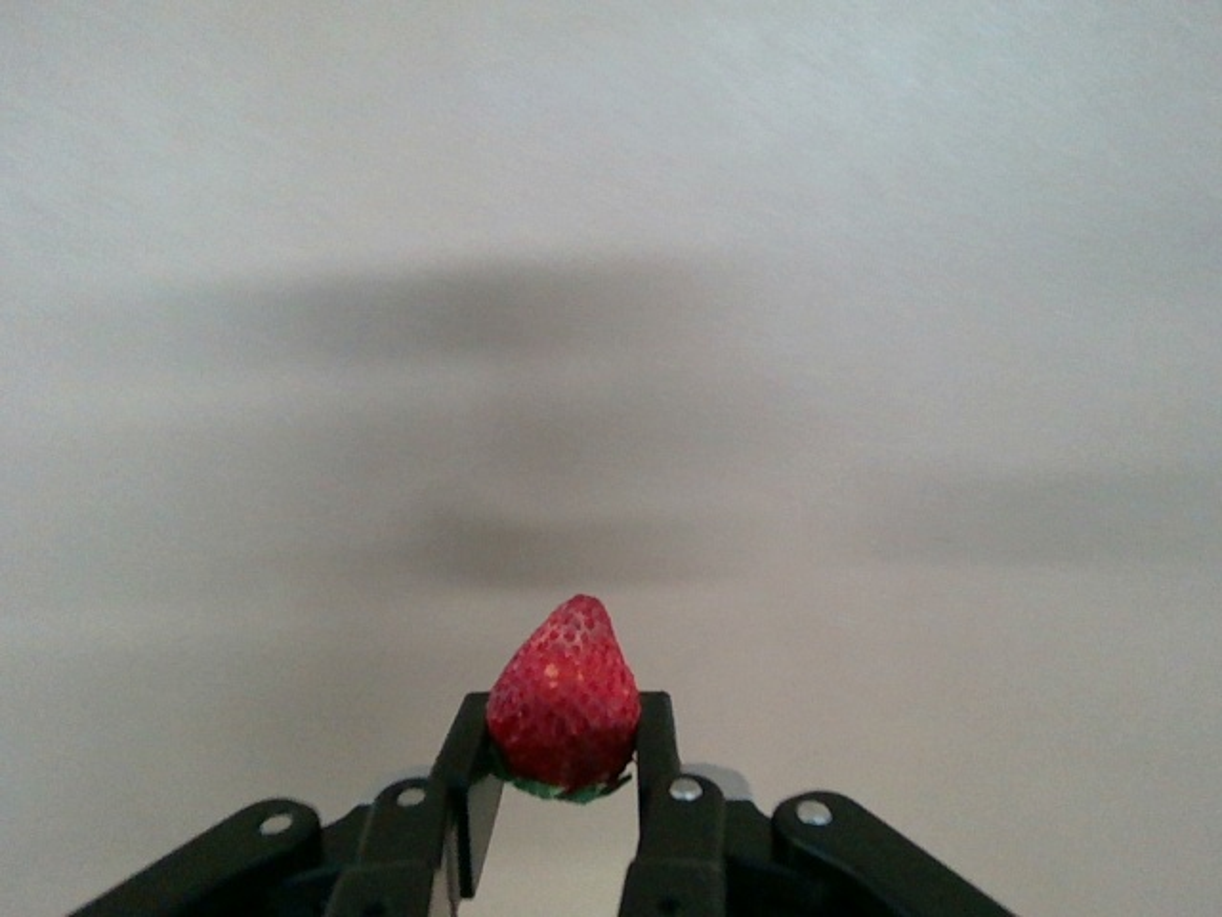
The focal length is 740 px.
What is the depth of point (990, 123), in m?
0.228
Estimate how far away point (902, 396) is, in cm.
26.2
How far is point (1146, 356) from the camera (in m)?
0.250
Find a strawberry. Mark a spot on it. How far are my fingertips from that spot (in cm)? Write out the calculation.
Where the fingertips would meet: pixel (567, 730), depth ≈ 16.4 cm
Strawberry: pixel (562, 702), depth ≈ 14.0 cm
Forward = object depth − fingertip depth = 14.0 − 16.4 = -2.4 cm
Right of the fingertips ≈ 0.1 cm
Down from the fingertips ≈ -1.4 cm
Total distance = √(forward² + right² + down²) = √((-2.4)² + 0.1² + (-1.4)²) = 2.8 cm
